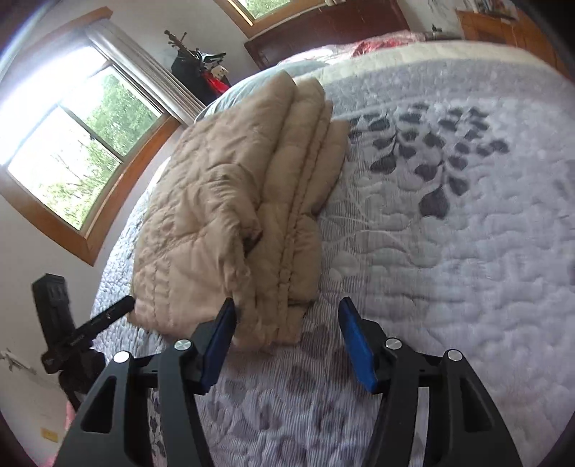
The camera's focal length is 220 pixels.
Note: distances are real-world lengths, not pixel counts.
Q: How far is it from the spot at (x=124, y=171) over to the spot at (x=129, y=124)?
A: about 52.2 cm
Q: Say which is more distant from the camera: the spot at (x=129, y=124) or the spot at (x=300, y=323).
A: the spot at (x=129, y=124)
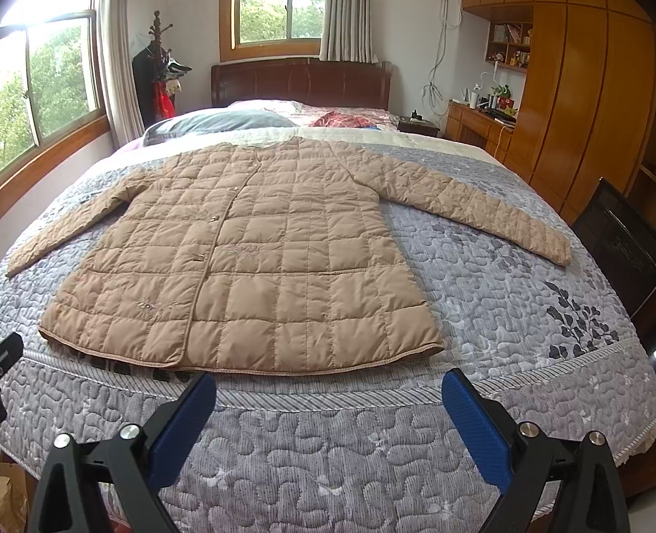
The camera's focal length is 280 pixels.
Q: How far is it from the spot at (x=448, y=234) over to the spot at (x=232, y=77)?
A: about 281.7 cm
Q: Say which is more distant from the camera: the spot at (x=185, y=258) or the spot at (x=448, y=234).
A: the spot at (x=448, y=234)
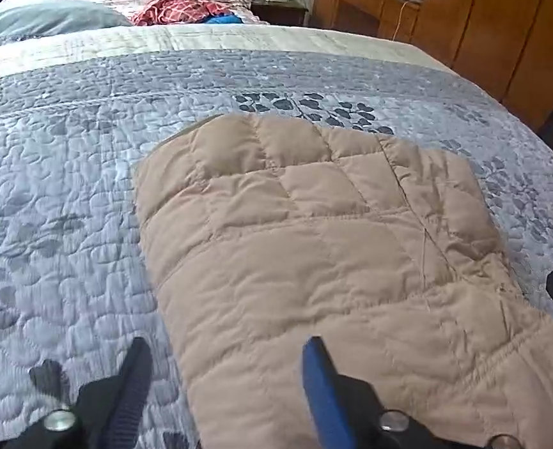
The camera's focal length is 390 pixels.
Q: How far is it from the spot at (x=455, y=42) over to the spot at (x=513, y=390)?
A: about 200.4 cm
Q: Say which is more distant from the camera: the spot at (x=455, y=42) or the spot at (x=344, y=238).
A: the spot at (x=455, y=42)
